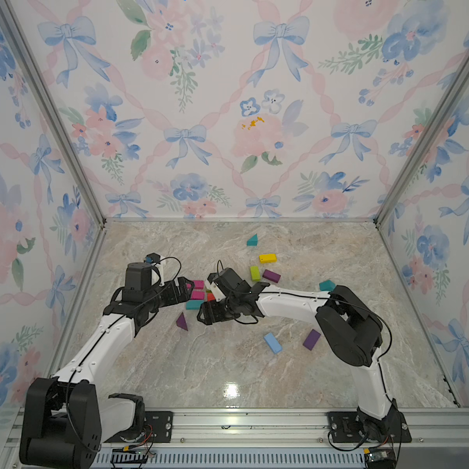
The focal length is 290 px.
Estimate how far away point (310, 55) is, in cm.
80.8
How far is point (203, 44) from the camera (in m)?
0.786
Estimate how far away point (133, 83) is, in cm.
85.8
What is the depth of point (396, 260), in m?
1.166
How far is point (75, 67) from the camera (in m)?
0.821
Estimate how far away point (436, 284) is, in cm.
94.4
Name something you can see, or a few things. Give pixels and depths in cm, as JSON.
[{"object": "purple triangular block", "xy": [181, 321], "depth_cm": 92.6}, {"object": "dark purple small block", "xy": [274, 277], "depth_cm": 105.7}, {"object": "purple rectangular block", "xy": [311, 341], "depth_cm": 90.4}, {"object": "yellow small block", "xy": [264, 259], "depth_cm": 110.1}]
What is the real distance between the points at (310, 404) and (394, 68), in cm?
96.7
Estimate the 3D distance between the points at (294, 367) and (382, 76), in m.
0.884
